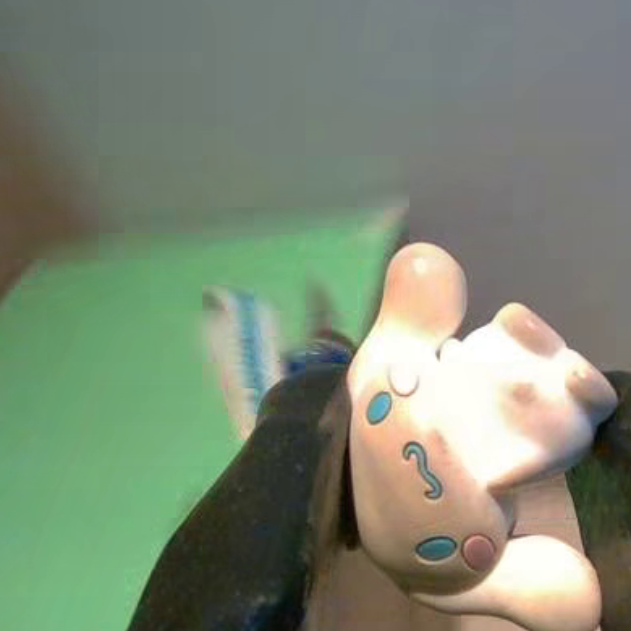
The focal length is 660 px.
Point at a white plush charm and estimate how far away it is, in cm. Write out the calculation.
Location: (482, 416)
Opposite edges: (350, 432), (583, 449)
Size in the image = √((583 - 350)² + (449 - 432)²) = 234 px
True size ≈ 2.8 cm
Depth = focal length × true size / size in the image = 660 × 2.8 / 234 = 7.9 cm
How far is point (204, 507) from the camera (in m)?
0.064
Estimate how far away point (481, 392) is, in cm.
7.8
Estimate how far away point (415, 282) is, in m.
0.090
